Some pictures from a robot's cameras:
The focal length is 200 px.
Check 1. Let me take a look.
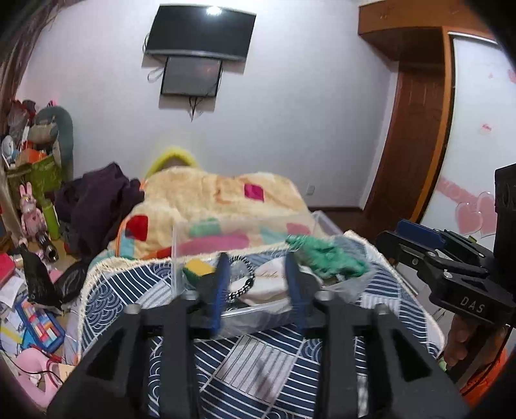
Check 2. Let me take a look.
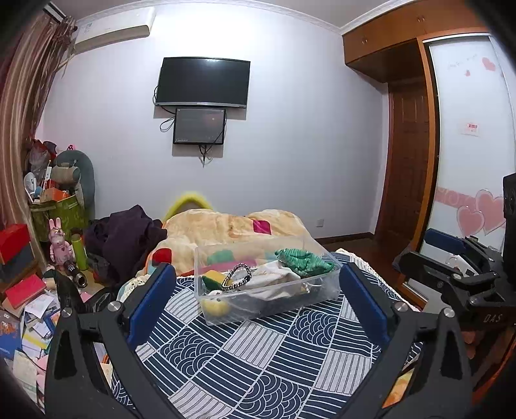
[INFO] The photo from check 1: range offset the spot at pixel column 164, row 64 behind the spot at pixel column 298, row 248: 756 mm.
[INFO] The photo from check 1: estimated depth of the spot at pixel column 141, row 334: 56 mm.
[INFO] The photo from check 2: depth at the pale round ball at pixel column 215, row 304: 269 mm.
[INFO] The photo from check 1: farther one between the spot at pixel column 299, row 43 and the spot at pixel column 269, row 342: The spot at pixel column 299, row 43.
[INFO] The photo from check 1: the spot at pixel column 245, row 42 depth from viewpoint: 1045 mm.
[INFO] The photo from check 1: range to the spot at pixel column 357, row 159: 1978 mm.
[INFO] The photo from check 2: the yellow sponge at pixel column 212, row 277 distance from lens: 357 mm.
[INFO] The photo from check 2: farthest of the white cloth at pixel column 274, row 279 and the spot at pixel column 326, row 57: The spot at pixel column 326, row 57.
